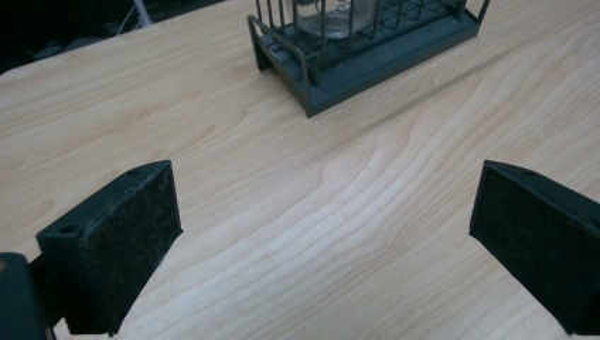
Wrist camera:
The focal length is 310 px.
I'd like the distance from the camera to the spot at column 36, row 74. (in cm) 34.8
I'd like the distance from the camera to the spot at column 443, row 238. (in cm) 19.0
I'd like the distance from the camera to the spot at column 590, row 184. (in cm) 20.8
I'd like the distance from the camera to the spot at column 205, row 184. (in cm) 22.9
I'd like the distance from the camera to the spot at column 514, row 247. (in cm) 7.1
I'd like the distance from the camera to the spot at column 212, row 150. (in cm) 25.1
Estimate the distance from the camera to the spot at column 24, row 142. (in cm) 27.4
